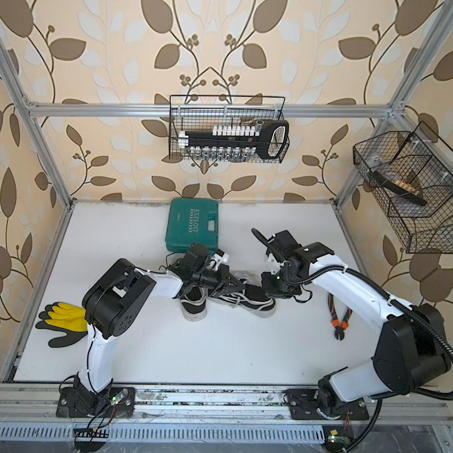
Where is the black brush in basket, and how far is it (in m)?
(395, 181), 0.765 m
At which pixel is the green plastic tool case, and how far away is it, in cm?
(192, 222), 109.2 cm
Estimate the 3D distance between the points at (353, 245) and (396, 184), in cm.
43.6
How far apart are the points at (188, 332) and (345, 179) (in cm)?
88.8
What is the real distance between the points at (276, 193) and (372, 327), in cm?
82.0
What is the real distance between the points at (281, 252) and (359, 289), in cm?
21.5
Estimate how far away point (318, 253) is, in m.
0.615
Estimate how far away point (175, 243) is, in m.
1.028
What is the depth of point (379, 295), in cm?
49.1
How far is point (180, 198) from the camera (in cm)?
125.0
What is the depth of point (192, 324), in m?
0.887
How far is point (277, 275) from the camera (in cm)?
74.4
